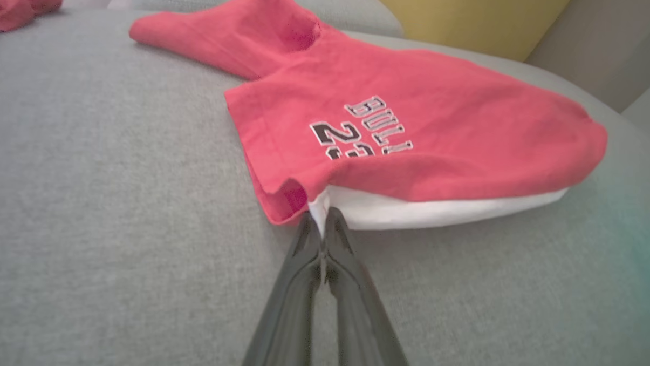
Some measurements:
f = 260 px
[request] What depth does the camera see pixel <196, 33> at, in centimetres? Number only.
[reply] 19.1
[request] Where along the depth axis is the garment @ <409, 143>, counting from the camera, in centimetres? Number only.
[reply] 17.3
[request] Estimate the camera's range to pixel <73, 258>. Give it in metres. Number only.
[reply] 0.101
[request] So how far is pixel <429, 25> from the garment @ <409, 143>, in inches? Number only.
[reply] 22.5
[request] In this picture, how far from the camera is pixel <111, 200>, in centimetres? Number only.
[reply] 11.9
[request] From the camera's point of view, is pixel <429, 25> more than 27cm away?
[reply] yes
